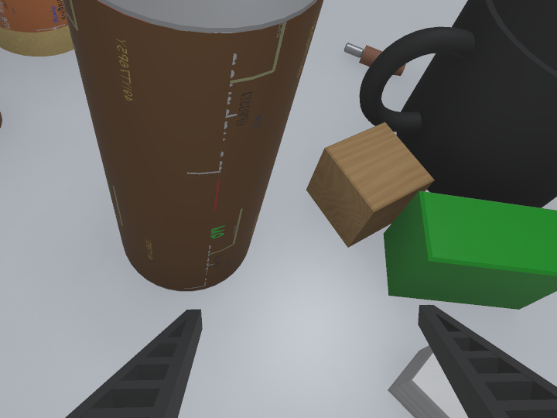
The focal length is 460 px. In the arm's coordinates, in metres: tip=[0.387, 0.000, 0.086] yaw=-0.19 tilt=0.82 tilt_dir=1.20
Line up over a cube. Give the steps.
Cube: pixel (366, 183)
Going straight down, the gripper lands at: (291, 339)
Error right in the picture ≈ 0.025 m
Error up in the picture ≈ 0.055 m
Picture right, in the arm's axes = (cos(yaw), sin(yaw)) = (cos(-0.19), sin(-0.19)) = (0.982, -0.189)
Picture up, in the arm's axes = (-sin(yaw), cos(yaw)) = (0.189, 0.982)
Move = error right × picture right + error up × picture up = 0.025 × (0.982, -0.189) + 0.055 × (0.189, 0.982) = (0.035, 0.049) m
Goal = tip + move = (0.387, 0.000) + (0.035, 0.049) = (0.422, 0.049) m
Length of the move = √(0.035² + 0.049²) = 0.060 m
Lined up before the move (within 0.02 m)? 0.060 ≥ 0.02, so no
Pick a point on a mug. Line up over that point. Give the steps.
Mug: pixel (480, 101)
Going straight down, the gripper lands at: (291, 339)
Error right in the picture ≈ 0.068 m
Error up in the picture ≈ 0.083 m
Picture right, in the arm's axes = (cos(yaw), sin(yaw)) = (cos(-0.19), sin(-0.19)) = (0.982, -0.189)
Picture up, in the arm's axes = (-sin(yaw), cos(yaw)) = (0.189, 0.982)
Move = error right × picture right + error up × picture up = 0.068 × (0.982, -0.189) + 0.083 × (0.189, 0.982) = (0.082, 0.069) m
Goal = tip + move = (0.387, 0.000) + (0.082, 0.069) = (0.469, 0.069) m
Length of the move = √(0.082² + 0.069²) = 0.107 m
Lined up before the move (within 0.02 m)? 0.107 ≥ 0.02, so no
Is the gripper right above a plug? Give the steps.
Plug: pixel (367, 55)
Going straight down, the gripper lands at: (291, 339)
Error right in the picture ≈ 0.047 m
Error up in the picture ≈ 0.161 m
Picture right, in the arm's axes = (cos(yaw), sin(yaw)) = (cos(-0.19), sin(-0.19)) = (0.982, -0.189)
Picture up, in the arm's axes = (-sin(yaw), cos(yaw)) = (0.189, 0.982)
Move = error right × picture right + error up × picture up = 0.047 × (0.982, -0.189) + 0.161 × (0.189, 0.982) = (0.077, 0.149) m
Goal = tip + move = (0.387, 0.000) + (0.077, 0.149) = (0.464, 0.149) m
Length of the move = √(0.077² + 0.149²) = 0.168 m
Lined up (within 0.02 m)? 0.168 ≥ 0.02, so no
